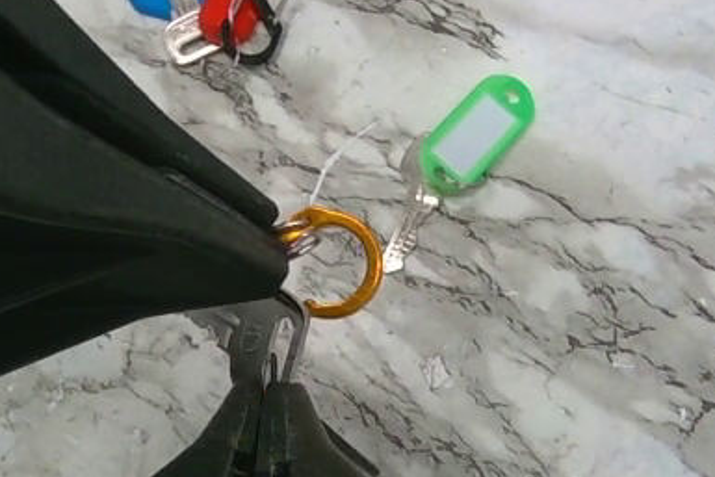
### After spinning the image a full circle, would the green key tag seen at (485, 125) lie left or right of centre?
Right

### To move the green key tag seen at (485, 125) to the centre of the picture, should it be slid right or left?
Left

